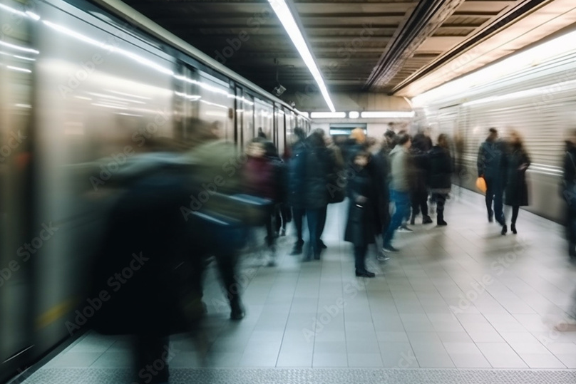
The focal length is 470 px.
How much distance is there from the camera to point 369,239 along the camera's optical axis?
230 inches

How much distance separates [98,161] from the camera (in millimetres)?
3648

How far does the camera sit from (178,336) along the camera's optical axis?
2835 mm

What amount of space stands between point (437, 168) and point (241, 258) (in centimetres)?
526

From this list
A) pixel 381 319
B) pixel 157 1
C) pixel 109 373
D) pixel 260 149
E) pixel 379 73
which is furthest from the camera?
pixel 379 73

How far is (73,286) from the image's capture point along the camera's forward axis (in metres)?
3.45

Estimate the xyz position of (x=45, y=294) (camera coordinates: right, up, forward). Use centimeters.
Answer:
(-159, -67, 309)

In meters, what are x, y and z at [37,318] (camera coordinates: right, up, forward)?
(-1.62, -0.82, 3.04)

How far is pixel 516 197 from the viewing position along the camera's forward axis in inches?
315

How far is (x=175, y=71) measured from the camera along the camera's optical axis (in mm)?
5025

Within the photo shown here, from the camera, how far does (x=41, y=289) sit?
3047 mm

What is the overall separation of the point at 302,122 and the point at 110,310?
19.1m

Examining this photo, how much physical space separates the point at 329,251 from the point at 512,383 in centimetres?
426

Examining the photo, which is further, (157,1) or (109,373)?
(157,1)

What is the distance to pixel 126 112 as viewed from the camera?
408 cm

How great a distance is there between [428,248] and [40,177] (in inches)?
241

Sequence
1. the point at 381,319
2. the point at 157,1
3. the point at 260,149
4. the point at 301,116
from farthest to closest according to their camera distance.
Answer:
the point at 301,116, the point at 157,1, the point at 260,149, the point at 381,319

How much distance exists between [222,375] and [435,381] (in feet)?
5.16

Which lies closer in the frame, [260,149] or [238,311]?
[238,311]

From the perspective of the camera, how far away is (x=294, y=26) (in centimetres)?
818

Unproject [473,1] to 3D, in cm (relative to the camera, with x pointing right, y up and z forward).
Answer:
(332, 341, 824)

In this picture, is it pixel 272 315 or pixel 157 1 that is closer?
pixel 272 315

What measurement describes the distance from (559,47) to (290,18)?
5.72 m
